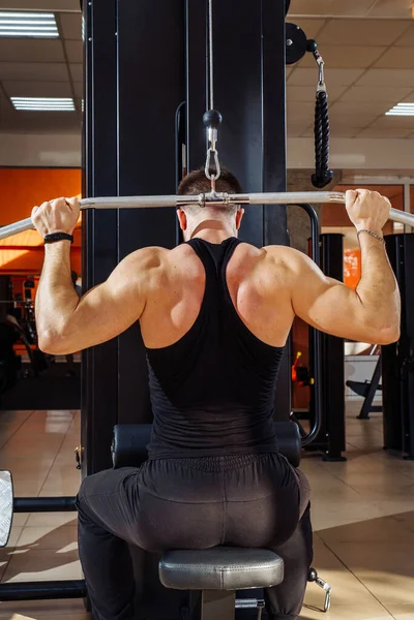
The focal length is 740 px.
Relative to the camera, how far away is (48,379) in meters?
10.3

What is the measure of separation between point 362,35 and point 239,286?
526 centimetres

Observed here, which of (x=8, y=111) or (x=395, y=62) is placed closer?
(x=395, y=62)

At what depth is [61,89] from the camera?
7664 mm

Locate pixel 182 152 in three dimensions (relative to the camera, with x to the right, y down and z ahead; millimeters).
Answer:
(-81, -524, 2467)

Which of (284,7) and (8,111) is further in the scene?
(8,111)

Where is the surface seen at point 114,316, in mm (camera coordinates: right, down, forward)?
(-211, 15, 1692)

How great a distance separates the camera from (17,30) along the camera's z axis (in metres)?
6.24

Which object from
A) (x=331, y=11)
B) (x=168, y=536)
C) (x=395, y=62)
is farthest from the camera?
(x=395, y=62)

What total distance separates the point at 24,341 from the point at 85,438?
6516mm

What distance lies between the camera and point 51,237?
68.7 inches

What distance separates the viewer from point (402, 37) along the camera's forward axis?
634 centimetres

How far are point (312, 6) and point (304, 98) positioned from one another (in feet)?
7.59

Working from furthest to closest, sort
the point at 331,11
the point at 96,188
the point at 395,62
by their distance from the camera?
the point at 395,62 > the point at 331,11 > the point at 96,188

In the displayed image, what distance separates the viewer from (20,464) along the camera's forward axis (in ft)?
17.4

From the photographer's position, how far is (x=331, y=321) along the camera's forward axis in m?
1.74

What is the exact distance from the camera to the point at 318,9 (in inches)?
226

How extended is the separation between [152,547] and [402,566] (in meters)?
1.85

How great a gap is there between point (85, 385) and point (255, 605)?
907mm

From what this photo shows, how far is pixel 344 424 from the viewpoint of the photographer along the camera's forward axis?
5598 mm

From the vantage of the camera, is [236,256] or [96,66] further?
[96,66]

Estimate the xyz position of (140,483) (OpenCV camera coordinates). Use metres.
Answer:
(-0.15, 0.40, 1.70)

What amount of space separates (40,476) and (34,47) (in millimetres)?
3839
